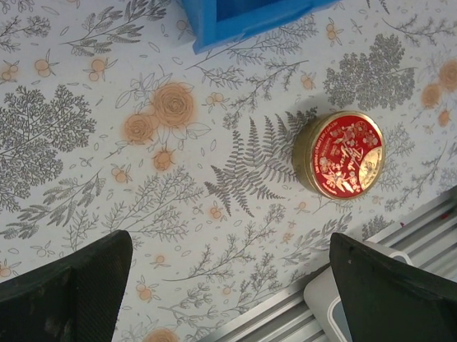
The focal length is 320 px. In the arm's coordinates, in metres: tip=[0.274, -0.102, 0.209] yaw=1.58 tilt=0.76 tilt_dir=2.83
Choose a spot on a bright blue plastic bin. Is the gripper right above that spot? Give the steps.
Bright blue plastic bin: at (219, 22)
Where the gripper would land: (177, 187)
Gap right in the image ≈ 0.032 m
Gap up in the image ≈ 0.146 m
Image right, in the arm's axes = (cos(yaw), sin(yaw)) = (cos(1.58), sin(1.58)) = (-0.009, 1.000)
Image up, in the arm's axes = (-sin(yaw), cos(yaw)) = (-1.000, -0.009)
Move = gap right * image right + gap up * image up = 0.032 * (-0.009, 1.000) + 0.146 * (-1.000, -0.009) = (-0.146, 0.031) m
Goal = tip + move = (0.274, -0.102) + (-0.146, 0.031) = (0.128, -0.071) m
Distance to move = sqrt((-0.146)^2 + 0.031^2) = 0.149 m
Lined up (within 0.02 m)? 0.149 >= 0.02, so no
